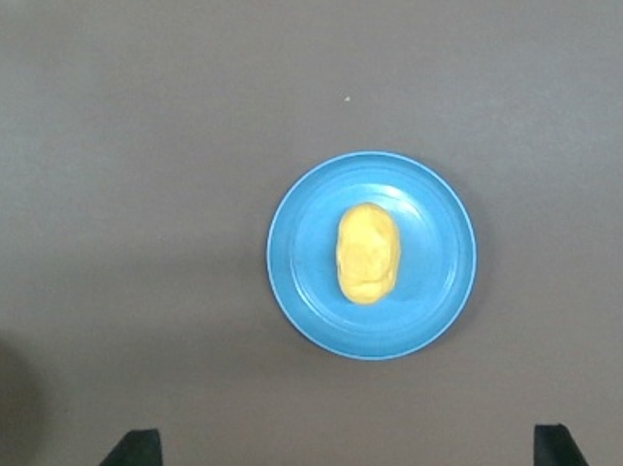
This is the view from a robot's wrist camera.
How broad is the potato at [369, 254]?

2.2 inches

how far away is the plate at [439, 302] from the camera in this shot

23.8 inches

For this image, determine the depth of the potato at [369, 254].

21.9 inches

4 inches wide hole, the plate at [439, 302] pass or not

no

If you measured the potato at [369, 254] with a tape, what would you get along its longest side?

3.7 inches

